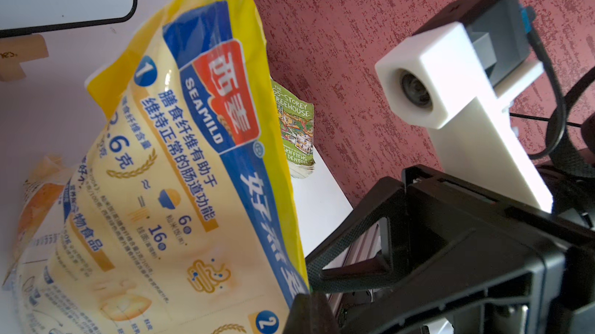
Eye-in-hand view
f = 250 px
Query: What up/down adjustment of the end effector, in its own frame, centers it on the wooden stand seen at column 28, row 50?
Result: up 7.3 centimeters
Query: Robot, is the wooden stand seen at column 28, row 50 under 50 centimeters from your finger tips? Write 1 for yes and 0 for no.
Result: 1
